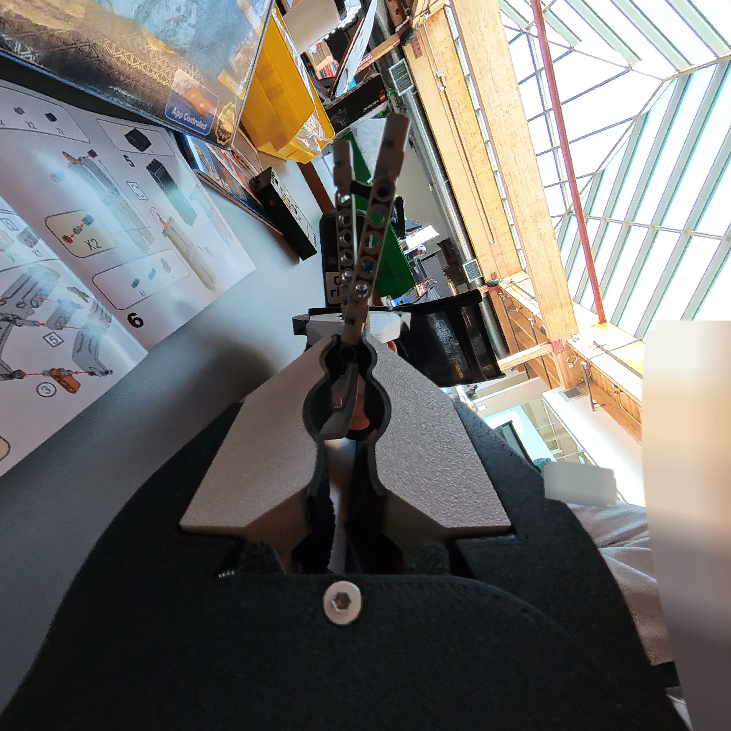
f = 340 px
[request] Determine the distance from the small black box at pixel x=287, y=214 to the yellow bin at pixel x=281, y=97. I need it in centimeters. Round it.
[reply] ~18 cm.
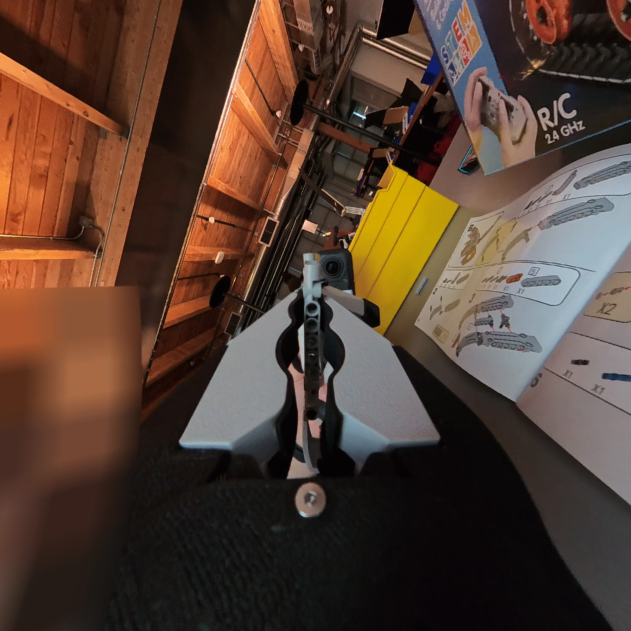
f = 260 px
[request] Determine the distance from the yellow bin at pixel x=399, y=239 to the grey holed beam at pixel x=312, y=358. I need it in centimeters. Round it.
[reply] ~28 cm.
